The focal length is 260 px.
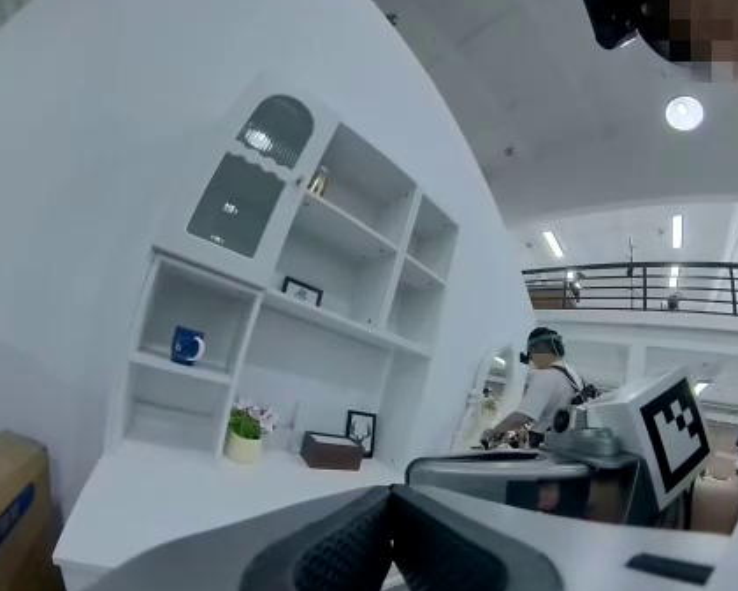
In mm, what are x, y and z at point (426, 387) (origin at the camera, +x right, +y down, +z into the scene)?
(238, 379, 1033)

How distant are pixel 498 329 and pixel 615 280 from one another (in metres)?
3.667

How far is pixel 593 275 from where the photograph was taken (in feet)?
13.158

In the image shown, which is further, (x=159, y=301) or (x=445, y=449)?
(x=445, y=449)

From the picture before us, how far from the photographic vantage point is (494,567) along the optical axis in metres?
0.040

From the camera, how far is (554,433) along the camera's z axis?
0.157 meters

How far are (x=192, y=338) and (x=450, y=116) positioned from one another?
199.1 centimetres

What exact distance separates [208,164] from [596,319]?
4.615 meters

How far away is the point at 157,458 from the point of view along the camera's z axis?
0.487 meters

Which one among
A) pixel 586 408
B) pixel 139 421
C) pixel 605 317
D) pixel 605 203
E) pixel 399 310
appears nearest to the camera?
pixel 586 408

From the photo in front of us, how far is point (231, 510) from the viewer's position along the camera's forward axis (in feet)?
1.350

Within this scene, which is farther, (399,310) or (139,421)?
(399,310)

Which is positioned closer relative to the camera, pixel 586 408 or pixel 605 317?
pixel 586 408

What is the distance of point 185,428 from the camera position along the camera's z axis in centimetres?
69.6

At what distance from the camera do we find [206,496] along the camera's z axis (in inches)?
16.83

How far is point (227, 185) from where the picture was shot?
64.7 centimetres

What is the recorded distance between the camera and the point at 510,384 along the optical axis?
192.4 cm

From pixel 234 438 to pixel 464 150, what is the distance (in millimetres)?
2083

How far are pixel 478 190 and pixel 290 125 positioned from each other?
1.455m

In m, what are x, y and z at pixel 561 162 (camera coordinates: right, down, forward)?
(3.334, -2.519, 3.986)

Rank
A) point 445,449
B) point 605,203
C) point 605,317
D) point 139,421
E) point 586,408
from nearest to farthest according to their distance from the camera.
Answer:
point 586,408, point 139,421, point 445,449, point 605,317, point 605,203

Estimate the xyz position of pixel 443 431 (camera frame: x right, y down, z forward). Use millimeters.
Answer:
(441, 792, 1380)

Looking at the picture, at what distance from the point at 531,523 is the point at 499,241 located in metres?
2.161
